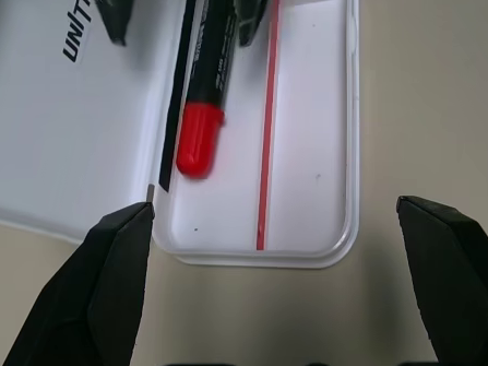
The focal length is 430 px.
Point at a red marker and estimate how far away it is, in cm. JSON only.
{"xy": [200, 98], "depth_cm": 19.3}
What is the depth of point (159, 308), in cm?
18.2
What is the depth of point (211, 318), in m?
0.174
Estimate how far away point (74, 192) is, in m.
0.172
